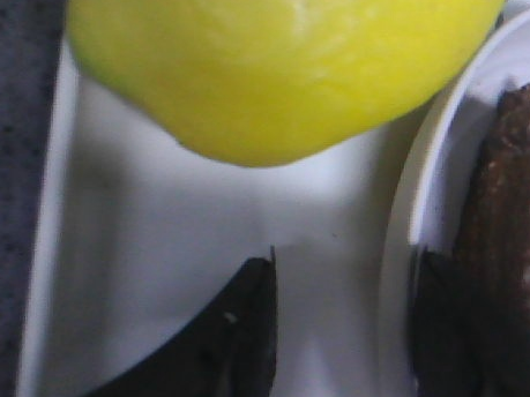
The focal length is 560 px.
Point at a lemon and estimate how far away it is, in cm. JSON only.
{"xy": [270, 34], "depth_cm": 8.8}
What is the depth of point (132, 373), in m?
0.073
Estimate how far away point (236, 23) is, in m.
0.087
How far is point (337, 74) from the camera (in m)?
0.093
